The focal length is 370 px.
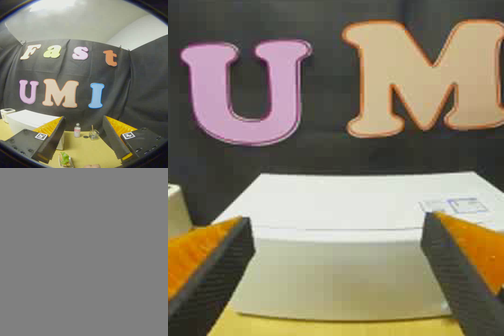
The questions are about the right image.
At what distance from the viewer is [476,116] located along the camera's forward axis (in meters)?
0.764

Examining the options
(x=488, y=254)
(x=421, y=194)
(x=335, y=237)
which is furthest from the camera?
(x=421, y=194)

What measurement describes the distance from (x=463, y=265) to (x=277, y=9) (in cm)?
75.7

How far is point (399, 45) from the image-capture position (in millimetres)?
720

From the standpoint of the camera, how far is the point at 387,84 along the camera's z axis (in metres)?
0.745

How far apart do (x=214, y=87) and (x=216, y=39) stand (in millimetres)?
124

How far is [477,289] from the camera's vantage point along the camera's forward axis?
96 mm

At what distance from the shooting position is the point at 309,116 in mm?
774

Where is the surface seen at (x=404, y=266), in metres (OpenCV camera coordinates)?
(0.090, 0.156, 0.470)

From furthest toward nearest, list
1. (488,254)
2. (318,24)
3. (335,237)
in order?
(318,24) → (335,237) → (488,254)

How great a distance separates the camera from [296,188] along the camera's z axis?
0.644 m

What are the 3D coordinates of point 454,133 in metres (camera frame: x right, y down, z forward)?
(0.268, -0.079, 0.779)

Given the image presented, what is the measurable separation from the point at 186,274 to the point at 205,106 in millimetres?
743

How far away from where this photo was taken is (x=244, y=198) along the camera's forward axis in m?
0.587

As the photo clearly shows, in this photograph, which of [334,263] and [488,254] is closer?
[488,254]

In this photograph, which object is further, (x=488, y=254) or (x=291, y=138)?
(x=291, y=138)

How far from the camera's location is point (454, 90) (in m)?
0.749

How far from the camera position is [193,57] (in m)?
0.748

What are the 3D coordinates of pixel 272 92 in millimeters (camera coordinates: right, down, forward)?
(-140, -186, 761)

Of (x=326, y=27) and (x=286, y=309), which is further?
(x=326, y=27)

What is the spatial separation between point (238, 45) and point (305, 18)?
0.546 feet

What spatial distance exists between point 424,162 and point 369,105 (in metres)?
0.194

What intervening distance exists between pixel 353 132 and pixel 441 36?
1.020 feet
